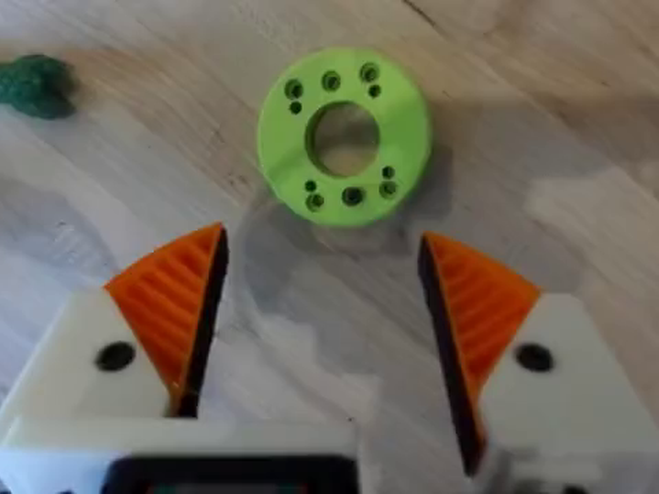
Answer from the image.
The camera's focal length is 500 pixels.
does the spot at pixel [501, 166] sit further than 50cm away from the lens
no
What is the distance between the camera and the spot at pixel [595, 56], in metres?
roughly 0.258m
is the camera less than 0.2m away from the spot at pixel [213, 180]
no
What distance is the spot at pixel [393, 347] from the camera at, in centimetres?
roughly 29.5cm
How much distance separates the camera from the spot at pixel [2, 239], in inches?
roughly 12.3in
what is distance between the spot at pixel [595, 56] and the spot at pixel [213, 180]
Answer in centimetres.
roughly 21.3cm
